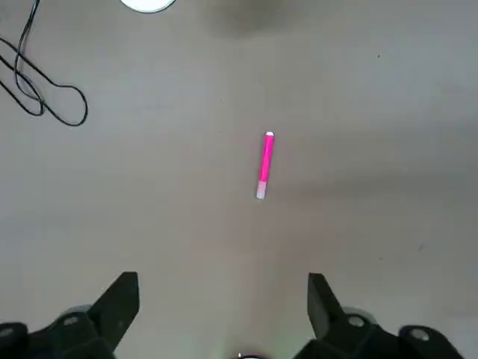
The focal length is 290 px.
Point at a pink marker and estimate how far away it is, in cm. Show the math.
Location: (267, 149)
Edges: (261, 199), (270, 131)
Apparent size = √((270 - 261)² + (199 - 131)²) = 69 px
Physical size ≈ 13.2 cm
Distance = focal length · physical size / apparent size = 290 · 13.2 / 69 = 55.5 cm
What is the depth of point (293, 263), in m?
0.620
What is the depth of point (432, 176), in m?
0.568
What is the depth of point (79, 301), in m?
0.660
